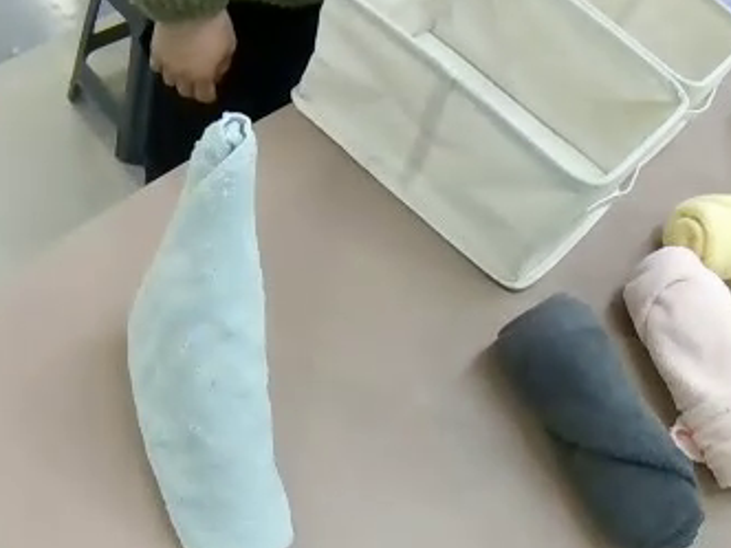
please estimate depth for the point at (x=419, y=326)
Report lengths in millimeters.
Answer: 619 mm
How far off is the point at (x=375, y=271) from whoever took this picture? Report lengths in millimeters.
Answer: 636 mm
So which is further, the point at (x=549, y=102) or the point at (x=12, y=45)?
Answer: The point at (x=12, y=45)
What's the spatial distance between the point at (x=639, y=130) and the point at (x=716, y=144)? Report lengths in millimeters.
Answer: 231 mm
